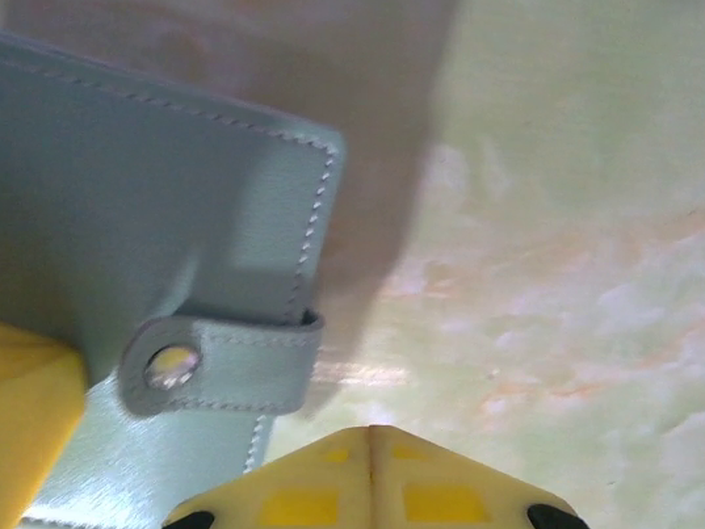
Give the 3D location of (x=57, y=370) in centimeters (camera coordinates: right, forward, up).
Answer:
(-5.6, 9.8, -2.0)

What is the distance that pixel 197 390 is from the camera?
108 mm

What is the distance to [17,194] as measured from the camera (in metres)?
0.10

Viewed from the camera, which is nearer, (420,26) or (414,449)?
(414,449)

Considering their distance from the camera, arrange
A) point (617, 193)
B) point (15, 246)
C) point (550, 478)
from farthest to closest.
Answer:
point (550, 478), point (617, 193), point (15, 246)

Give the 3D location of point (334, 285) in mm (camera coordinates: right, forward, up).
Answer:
(-4, 125, -5)

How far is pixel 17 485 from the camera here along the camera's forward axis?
0.09 metres

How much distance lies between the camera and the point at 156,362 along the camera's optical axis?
10.5cm

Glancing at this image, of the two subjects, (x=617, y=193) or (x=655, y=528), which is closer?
(x=617, y=193)

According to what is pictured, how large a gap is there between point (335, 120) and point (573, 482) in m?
0.12

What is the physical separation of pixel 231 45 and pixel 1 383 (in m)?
0.08

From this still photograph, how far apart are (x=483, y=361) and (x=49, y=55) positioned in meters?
0.12

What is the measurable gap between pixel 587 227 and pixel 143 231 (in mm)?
103

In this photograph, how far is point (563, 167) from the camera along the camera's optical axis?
0.12 m

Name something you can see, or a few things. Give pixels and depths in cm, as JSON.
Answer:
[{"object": "holder", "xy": [109, 200], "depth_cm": 10.0}]

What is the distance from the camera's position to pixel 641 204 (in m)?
0.13

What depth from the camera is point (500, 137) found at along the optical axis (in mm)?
118

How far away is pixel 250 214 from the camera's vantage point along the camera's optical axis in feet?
0.33
